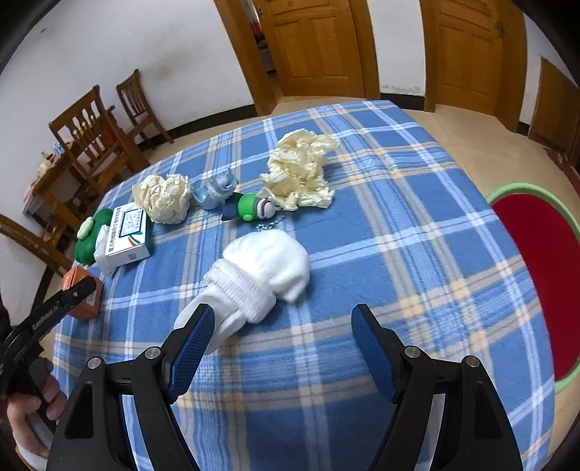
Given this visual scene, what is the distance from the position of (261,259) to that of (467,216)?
0.159 meters

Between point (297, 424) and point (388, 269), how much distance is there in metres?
0.108

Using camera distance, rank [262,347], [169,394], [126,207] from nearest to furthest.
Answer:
[169,394] → [262,347] → [126,207]

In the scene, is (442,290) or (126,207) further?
(126,207)

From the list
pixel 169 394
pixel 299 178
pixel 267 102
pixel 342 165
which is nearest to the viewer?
pixel 169 394

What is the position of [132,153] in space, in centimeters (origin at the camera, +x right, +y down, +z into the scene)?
(-104.9, -65.2, 118.3)

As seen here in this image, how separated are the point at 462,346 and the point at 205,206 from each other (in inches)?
9.04

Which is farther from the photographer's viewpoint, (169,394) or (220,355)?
(220,355)

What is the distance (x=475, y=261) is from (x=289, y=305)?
0.435 feet

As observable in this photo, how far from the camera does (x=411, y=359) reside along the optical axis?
0.066 meters

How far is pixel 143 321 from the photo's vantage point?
0.157 metres

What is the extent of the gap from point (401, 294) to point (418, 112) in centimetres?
173.0

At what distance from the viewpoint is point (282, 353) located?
121 millimetres

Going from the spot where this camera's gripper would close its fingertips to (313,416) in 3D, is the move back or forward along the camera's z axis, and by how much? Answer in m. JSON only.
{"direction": "back", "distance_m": 0.034}

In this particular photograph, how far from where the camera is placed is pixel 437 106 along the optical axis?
3.984ft

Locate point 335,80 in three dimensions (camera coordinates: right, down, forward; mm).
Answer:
(405, -1361, 1413)

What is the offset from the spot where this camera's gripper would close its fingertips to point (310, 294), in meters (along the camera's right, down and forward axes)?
(0.015, -0.008, 0.007)

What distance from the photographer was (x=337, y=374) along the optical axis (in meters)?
0.106

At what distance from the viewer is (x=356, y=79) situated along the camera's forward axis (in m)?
1.325

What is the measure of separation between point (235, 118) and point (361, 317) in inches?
78.92

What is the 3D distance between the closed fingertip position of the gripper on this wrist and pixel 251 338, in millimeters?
30

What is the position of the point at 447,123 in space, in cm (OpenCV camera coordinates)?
(112.6, -86.3, 107.0)

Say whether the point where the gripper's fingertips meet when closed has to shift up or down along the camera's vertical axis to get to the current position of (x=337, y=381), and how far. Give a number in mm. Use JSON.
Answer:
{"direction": "down", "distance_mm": 36}

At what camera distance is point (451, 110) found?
115.6 cm

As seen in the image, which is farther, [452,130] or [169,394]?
[452,130]

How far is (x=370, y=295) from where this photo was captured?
125 millimetres

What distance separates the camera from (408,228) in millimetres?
142
